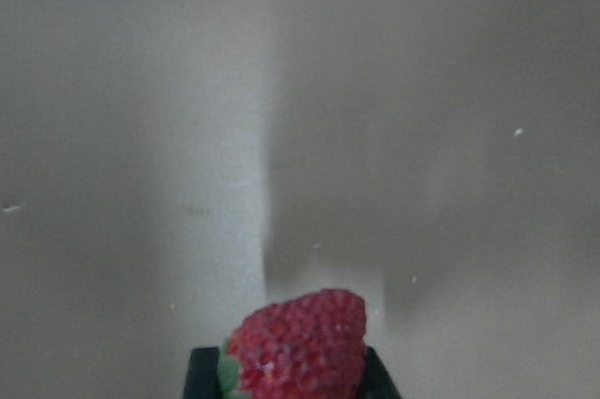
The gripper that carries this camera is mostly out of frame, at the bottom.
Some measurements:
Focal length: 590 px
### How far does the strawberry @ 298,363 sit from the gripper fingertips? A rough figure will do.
roughly 3 cm

